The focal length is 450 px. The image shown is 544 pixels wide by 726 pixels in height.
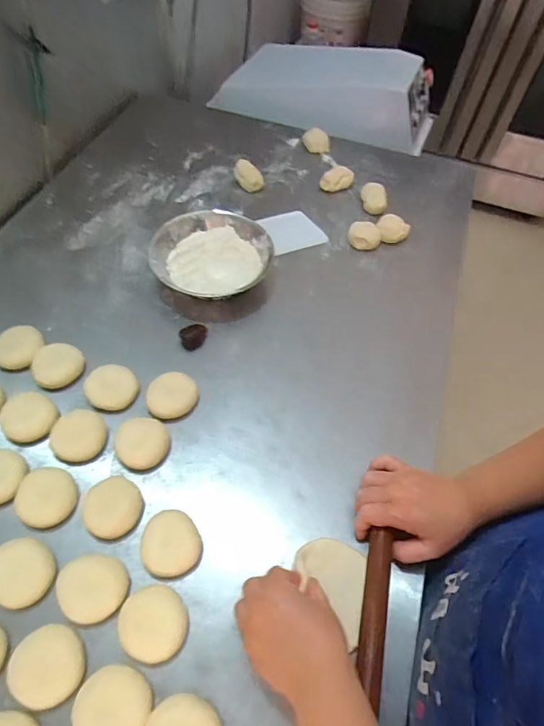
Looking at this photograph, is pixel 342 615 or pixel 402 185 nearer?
pixel 342 615

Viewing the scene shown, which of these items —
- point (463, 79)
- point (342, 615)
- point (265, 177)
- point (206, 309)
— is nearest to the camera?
point (342, 615)

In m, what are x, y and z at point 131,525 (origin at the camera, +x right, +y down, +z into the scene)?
(-0.161, 0.186, 0.511)

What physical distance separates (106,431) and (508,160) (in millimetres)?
2092

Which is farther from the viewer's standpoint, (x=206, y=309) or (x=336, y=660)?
(x=206, y=309)

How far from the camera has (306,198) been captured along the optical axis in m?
0.882

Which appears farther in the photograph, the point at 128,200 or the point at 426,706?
the point at 128,200

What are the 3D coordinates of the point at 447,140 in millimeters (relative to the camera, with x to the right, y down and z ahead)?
(793, -1005, 2017)

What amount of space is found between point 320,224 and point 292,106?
0.527 metres

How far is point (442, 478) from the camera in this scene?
498mm

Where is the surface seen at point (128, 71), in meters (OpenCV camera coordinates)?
(-0.399, -0.806, 1.237)

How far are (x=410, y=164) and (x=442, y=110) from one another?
1209mm

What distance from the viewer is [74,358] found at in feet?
2.009

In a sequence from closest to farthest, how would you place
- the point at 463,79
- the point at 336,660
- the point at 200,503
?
the point at 336,660 → the point at 200,503 → the point at 463,79

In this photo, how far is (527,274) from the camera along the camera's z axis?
1.943 meters

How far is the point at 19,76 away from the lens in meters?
0.802

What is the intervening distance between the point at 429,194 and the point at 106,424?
0.803 metres

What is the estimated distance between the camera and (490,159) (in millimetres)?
1964

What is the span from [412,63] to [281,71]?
33.3cm

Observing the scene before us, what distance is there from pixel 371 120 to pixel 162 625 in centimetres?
118.9

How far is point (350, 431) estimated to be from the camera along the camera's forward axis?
2.049ft

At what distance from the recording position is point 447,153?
2.087 m

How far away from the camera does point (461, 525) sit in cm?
46.7
